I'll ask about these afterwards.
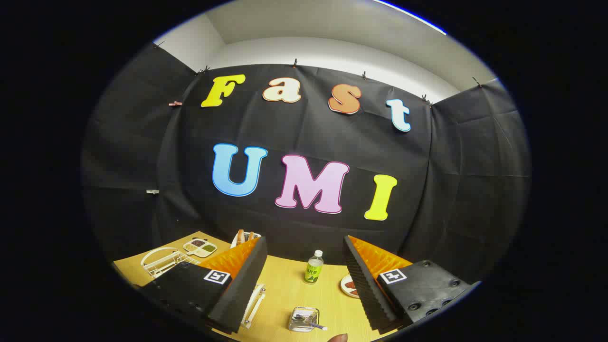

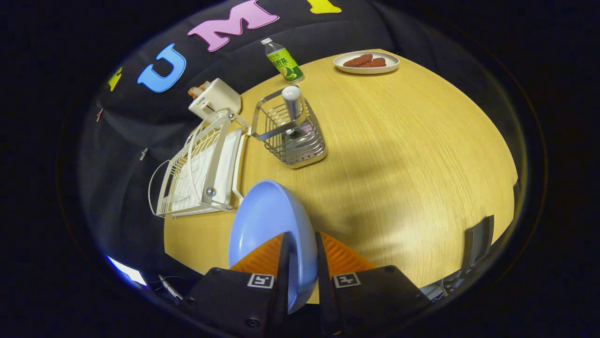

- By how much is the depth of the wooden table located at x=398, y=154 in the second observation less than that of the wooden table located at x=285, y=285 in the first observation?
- 30.5cm.
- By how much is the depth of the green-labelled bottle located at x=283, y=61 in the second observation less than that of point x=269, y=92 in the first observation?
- 48.1cm.
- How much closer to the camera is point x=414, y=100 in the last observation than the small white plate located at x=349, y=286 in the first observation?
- 29.0cm.
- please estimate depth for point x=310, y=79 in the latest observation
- About 36.6cm.
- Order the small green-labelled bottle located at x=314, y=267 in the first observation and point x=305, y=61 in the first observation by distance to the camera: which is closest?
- The small green-labelled bottle located at x=314, y=267 in the first observation.
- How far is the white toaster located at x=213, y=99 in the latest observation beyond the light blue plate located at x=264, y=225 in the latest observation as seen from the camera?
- About 14.2cm.
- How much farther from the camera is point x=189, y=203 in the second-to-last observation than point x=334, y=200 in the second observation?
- 58.2cm.
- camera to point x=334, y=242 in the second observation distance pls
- About 11.7cm.
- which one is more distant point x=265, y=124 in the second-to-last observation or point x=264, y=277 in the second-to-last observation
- Point x=265, y=124 in the second-to-last observation.
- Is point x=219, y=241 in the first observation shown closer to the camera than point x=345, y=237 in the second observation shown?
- No.
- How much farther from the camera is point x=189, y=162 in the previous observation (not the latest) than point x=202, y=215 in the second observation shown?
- 44.4cm.
